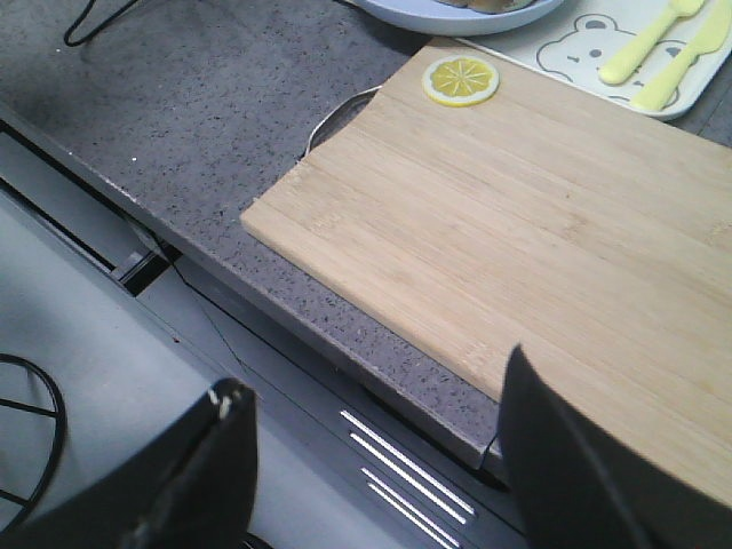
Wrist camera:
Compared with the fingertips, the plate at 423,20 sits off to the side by 43 mm right.
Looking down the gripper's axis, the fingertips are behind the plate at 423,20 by 392 mm.
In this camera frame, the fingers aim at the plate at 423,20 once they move up.
